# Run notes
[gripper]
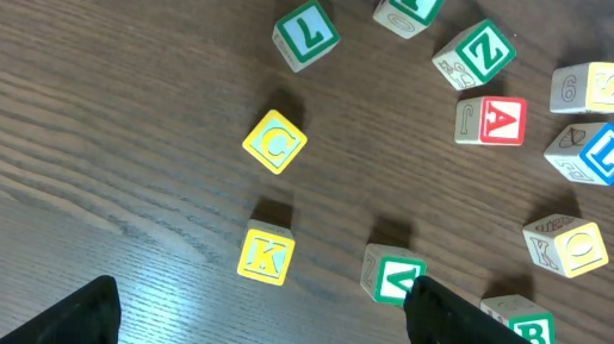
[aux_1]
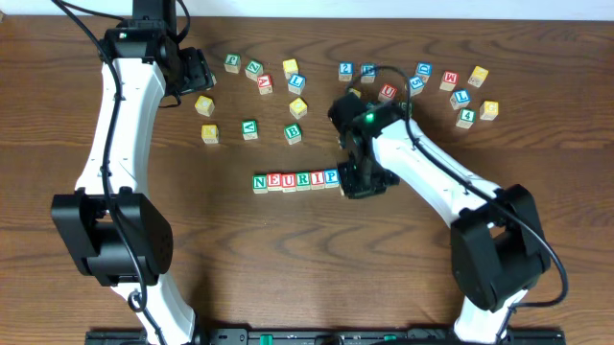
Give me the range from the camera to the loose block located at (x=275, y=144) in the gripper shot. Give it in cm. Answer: Approximately 23.7 centimeters.
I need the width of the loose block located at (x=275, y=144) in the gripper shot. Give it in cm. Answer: About 3.1 centimeters, judging by the image.
